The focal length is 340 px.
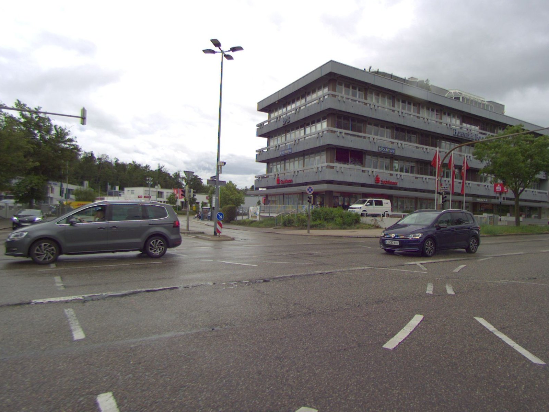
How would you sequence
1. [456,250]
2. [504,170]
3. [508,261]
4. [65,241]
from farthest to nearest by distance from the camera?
1. [504,170]
2. [456,250]
3. [508,261]
4. [65,241]

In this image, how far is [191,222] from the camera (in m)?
11.1

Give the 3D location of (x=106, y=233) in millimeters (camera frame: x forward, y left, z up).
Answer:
(9739, 4881, -767)

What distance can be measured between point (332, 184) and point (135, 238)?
96.0 ft

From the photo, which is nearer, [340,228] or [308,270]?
[308,270]

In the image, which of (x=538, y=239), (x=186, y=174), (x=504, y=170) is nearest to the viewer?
(x=538, y=239)

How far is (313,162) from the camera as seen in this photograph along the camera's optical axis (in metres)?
42.0

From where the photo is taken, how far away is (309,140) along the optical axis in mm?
40349

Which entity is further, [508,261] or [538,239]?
[538,239]

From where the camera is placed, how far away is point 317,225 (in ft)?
101

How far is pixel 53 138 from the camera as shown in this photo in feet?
134

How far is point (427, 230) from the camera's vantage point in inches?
479

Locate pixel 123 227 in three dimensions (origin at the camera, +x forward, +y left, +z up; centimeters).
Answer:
(996, 450, -62)

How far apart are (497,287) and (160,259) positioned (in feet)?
27.5

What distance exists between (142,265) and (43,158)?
3932 centimetres

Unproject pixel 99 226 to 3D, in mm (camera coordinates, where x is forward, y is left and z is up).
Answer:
(9660, 5057, -559)

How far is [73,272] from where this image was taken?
927cm

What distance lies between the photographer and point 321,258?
34.1 ft

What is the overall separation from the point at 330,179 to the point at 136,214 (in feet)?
103

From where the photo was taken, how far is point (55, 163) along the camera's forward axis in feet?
143

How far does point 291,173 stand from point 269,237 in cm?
2585

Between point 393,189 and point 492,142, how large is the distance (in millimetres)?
12600

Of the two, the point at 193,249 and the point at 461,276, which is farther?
the point at 193,249
